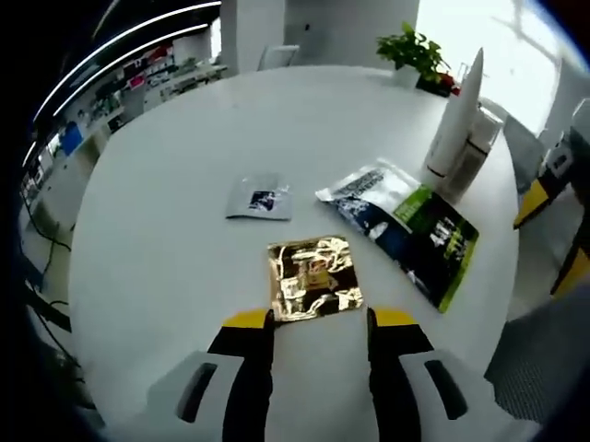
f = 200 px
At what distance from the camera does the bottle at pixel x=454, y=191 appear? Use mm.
183 millimeters.
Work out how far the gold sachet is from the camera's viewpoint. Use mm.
135 millimeters.
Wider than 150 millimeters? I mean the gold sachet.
Nope.
